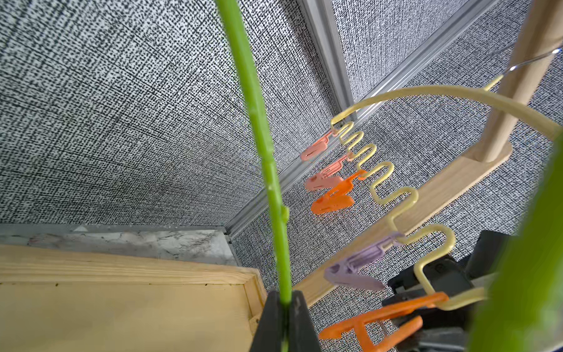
- Check whether the distance from the camera to the spot at pixel (438, 19) exceeds 10 inches.
- yep
- Need to know how much deeper the spot at pixel (376, 112) is than the spot at pixel (299, 44). Round it.
- 9 inches
- Is the spot at pixel (425, 247) farther from the camera than the spot at pixel (160, 316)?
- yep
- What is the depth value of the spot at pixel (361, 71)? Round it.
- 19 inches
